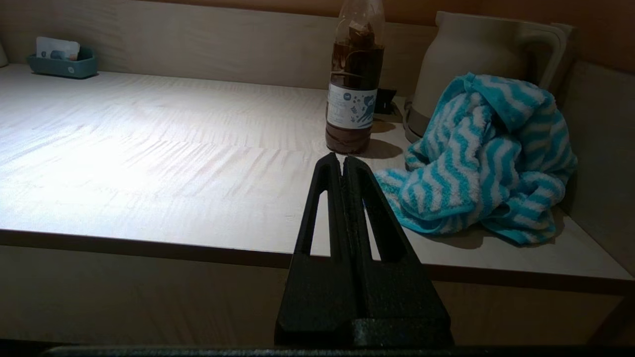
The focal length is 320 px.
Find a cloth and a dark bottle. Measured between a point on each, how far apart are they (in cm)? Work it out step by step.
Cloth: pixel (492, 160), depth ~ 31.4 cm
Dark bottle: pixel (358, 46), depth ~ 38.6 cm
Gap across the image ~ 18.8 cm
Depth gap = 38.6 - 31.4 = 7.2 cm
Straight-line distance = sqrt(gap across the image**2 + depth gap**2) = sqrt(18.8**2 + 7.2**2) = 20.1 cm
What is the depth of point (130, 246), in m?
0.282
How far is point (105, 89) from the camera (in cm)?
62.1
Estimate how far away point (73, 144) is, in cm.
42.3
